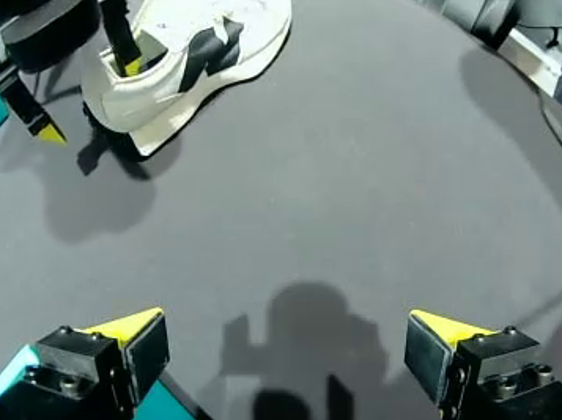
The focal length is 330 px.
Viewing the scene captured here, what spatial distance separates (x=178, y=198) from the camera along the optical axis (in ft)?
1.035

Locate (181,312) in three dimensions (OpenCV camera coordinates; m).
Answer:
(-0.088, 0.090, 0.275)

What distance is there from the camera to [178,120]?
0.336 m

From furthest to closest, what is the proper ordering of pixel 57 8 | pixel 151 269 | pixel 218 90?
pixel 218 90, pixel 151 269, pixel 57 8

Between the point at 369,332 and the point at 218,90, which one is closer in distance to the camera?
the point at 369,332

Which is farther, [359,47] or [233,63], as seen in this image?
[359,47]

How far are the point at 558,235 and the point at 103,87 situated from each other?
50.4 cm

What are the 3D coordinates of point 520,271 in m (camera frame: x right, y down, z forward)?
(0.249, 0.068, 0.280)

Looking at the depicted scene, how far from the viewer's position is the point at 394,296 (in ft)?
0.912

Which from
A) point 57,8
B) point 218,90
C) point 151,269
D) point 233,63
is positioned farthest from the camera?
point 218,90

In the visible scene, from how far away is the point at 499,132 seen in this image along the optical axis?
1.124 feet

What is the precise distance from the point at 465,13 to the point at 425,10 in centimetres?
36.7

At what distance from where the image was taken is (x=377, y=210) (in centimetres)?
30.9

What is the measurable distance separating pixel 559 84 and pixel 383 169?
3.011 ft

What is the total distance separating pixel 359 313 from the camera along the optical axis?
0.898 ft

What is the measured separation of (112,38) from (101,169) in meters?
0.145

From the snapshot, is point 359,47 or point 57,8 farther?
point 359,47

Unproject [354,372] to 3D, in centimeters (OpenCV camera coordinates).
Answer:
(6.1, 13.8, 25.5)

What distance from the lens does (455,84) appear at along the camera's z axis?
14.61 inches

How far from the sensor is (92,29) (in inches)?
6.33

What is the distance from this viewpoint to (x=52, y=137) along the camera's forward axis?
0.256m

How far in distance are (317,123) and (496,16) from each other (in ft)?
2.381
